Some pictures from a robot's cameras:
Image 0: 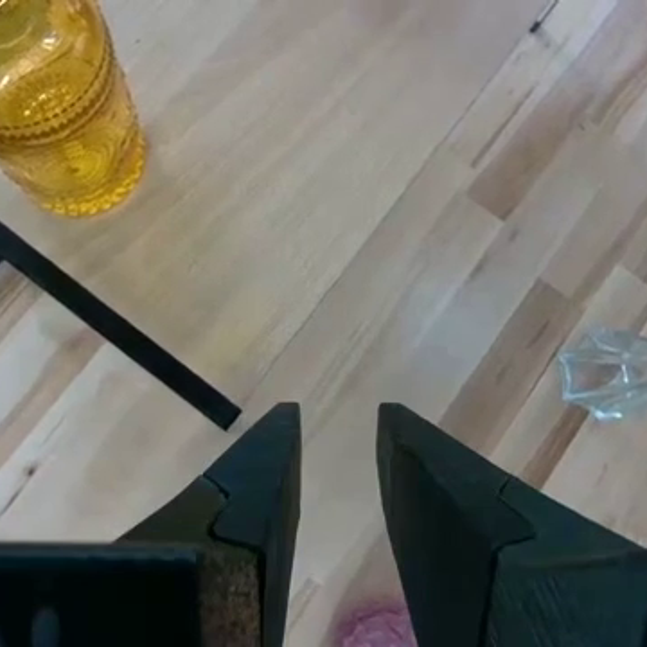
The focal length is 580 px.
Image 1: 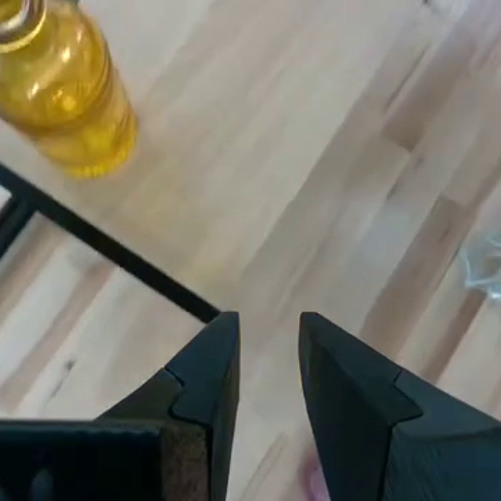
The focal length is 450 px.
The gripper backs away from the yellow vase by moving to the right.
